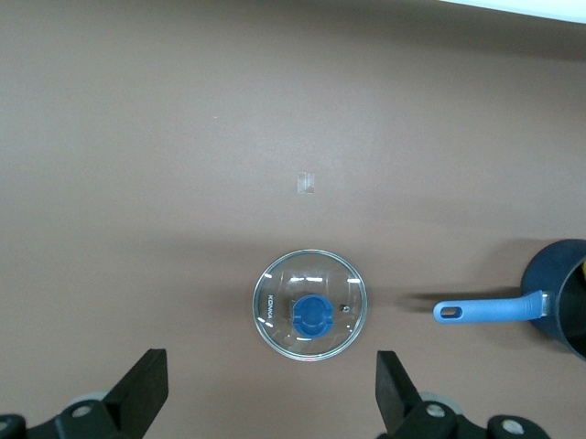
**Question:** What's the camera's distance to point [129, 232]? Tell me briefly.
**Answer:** 20.3 inches from the camera.

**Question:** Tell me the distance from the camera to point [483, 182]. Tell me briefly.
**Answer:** Somewhere near 20.7 inches.

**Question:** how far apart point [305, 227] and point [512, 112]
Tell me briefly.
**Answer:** Looks like 13.7 inches.

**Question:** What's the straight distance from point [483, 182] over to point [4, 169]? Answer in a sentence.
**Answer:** I get 27.4 inches.

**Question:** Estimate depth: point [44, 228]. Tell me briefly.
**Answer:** Close to 20.1 inches.

